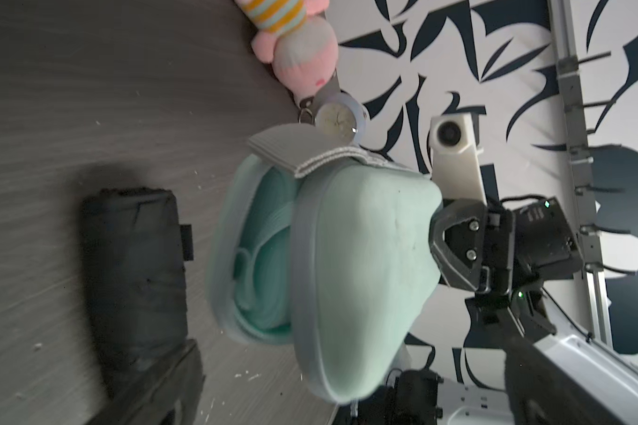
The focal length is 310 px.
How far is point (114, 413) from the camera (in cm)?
6.4
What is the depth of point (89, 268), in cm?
21.1
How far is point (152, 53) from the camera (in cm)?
29.1
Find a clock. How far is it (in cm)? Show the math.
Location: (340, 114)
Edge pixels: (314, 102), (365, 128)
Size in pixels = √((365 - 314)² + (128 - 102)²) = 57 px
True size ≈ 9.3 cm
Depth = focal length · true size / size in pixels = 310 · 9.3 / 57 = 50.6 cm
